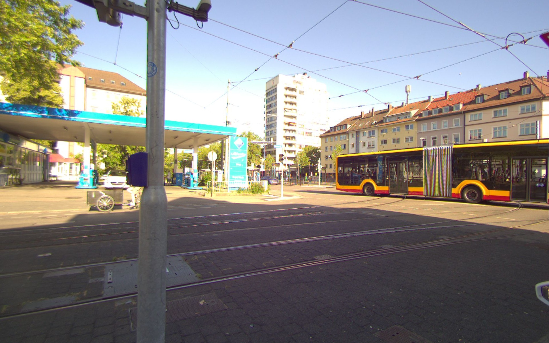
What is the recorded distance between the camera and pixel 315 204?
42.3ft

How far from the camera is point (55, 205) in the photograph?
1214 centimetres

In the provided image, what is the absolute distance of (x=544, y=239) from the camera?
21.2 ft

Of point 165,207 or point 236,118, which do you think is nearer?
point 165,207

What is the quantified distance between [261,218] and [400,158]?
13.9 metres

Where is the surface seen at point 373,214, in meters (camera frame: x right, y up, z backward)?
(3.38, -1.38, -9.87)

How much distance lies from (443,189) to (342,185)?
7.92m

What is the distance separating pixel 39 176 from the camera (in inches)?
1310

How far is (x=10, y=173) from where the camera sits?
20.3m

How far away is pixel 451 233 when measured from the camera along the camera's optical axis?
6.85 metres

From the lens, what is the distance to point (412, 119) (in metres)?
64.1

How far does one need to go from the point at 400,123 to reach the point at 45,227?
2786 inches

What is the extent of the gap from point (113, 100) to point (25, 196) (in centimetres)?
4801

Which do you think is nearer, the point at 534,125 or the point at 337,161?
the point at 337,161

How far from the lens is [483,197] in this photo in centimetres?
1528

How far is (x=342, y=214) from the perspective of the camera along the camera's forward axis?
9584 mm

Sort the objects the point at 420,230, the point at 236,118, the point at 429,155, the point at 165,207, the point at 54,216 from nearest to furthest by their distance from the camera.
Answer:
1. the point at 420,230
2. the point at 54,216
3. the point at 165,207
4. the point at 429,155
5. the point at 236,118

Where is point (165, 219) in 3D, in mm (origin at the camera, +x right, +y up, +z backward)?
(-3162, -1269, -8041)

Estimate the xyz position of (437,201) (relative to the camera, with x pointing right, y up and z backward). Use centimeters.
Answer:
(842, -143, -1470)

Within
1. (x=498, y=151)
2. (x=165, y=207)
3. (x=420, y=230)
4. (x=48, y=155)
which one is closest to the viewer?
(x=420, y=230)

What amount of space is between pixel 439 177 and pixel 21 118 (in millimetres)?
27601

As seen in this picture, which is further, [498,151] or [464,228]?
[498,151]

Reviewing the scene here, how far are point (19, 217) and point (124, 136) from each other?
69.8 feet
